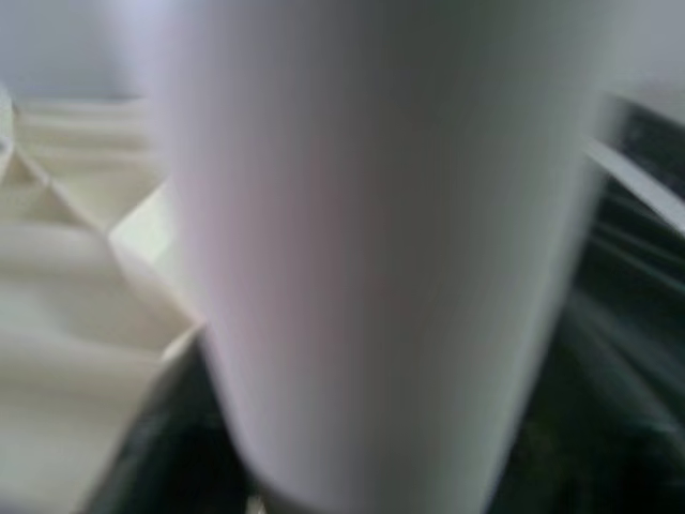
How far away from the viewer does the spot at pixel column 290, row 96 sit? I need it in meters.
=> 0.047 m
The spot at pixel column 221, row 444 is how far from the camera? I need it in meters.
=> 0.061 m
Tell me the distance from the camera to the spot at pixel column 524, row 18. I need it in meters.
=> 0.040 m
